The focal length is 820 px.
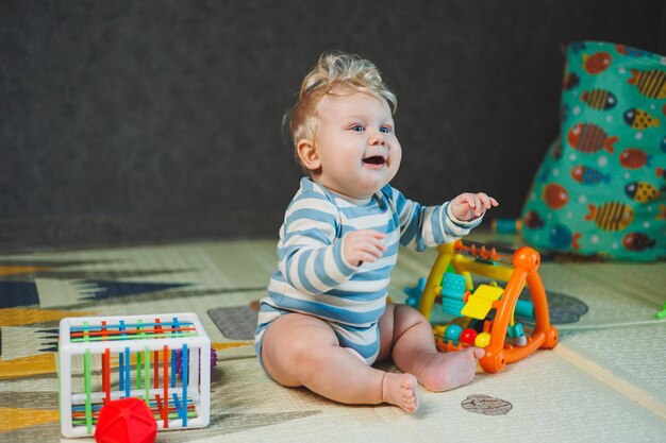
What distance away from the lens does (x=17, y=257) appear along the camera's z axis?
5.95ft

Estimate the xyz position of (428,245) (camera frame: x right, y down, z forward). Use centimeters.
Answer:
(14, 4, 124)

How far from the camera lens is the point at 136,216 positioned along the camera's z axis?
2.02 metres

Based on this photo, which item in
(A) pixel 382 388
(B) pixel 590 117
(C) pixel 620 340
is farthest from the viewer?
(B) pixel 590 117

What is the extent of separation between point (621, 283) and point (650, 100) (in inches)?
18.0

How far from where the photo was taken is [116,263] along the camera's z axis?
5.85 feet

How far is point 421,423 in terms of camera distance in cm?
101

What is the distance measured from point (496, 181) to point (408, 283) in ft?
2.45

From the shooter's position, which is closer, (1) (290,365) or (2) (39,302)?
(1) (290,365)

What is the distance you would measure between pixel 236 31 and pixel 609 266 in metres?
1.04

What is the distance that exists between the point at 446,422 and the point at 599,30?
1626mm

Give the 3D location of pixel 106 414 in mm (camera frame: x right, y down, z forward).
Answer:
(-251, 215, 914)

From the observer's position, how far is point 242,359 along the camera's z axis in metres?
1.23

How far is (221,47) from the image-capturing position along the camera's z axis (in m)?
2.01

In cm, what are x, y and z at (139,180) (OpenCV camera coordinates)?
(-47, -10, 201)

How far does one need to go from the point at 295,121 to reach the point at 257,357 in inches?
13.5

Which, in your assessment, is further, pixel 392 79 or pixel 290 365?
pixel 392 79

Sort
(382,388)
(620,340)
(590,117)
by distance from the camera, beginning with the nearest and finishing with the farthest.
(382,388), (620,340), (590,117)

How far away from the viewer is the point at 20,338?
1.29 m

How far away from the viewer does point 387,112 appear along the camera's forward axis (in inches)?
45.2

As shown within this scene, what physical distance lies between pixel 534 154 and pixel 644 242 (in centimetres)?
54

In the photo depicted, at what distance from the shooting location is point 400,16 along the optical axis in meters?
2.13

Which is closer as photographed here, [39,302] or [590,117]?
[39,302]
